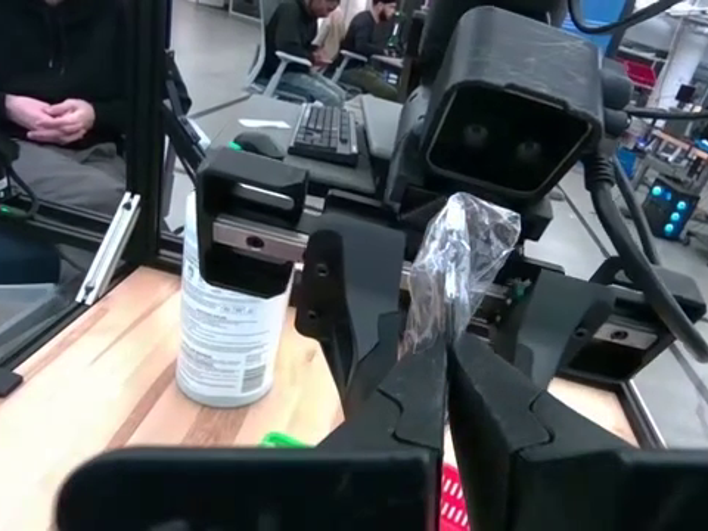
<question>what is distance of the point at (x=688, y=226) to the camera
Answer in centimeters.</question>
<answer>about 475.7 centimeters</answer>
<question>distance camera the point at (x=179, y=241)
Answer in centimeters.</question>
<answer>about 74.1 centimeters</answer>
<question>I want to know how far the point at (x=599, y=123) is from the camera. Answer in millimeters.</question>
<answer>about 133 millimeters</answer>
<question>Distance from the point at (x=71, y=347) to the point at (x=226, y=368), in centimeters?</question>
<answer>about 19.1 centimeters</answer>
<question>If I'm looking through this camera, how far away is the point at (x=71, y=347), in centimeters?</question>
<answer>about 55.3 centimeters</answer>
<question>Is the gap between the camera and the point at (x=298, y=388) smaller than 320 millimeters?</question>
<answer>no</answer>
